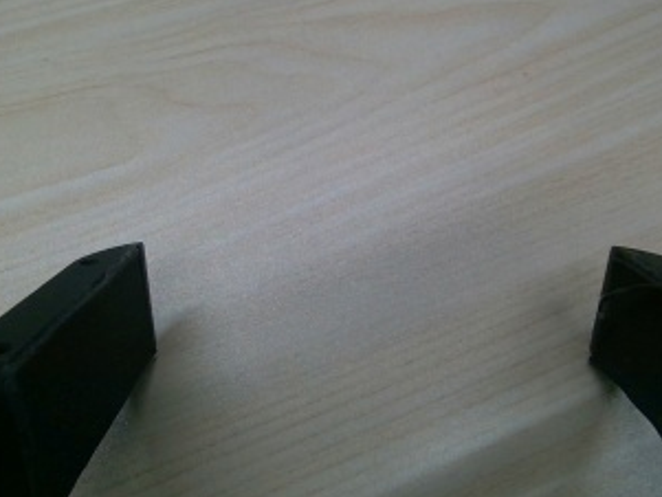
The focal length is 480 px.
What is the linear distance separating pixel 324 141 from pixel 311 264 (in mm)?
35

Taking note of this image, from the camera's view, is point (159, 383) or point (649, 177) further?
point (649, 177)

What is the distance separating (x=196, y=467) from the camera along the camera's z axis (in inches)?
3.70

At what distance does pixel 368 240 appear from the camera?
0.11m

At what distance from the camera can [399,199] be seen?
11.8 centimetres

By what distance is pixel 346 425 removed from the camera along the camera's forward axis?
0.10 metres

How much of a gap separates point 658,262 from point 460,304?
0.04 metres

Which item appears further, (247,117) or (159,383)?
(247,117)

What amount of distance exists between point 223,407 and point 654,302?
81 millimetres

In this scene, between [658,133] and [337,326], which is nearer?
[337,326]

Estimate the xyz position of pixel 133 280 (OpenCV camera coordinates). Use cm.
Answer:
(-3.4, 0.5, 8.2)

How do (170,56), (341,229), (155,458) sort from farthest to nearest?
(170,56)
(341,229)
(155,458)

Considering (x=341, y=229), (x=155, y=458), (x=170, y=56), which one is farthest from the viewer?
(x=170, y=56)

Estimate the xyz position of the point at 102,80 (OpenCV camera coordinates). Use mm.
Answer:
(-66, -48, 135)

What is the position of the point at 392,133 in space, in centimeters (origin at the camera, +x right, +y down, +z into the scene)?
(1.6, -3.1, 12.7)

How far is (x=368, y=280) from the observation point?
0.11m

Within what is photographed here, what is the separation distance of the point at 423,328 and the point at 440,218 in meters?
0.03

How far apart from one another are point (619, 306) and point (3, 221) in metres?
0.14

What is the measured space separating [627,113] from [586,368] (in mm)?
73

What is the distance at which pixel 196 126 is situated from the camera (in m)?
0.13

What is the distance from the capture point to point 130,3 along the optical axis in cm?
14.9

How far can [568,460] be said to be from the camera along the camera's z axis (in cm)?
9.5

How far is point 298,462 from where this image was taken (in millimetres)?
94
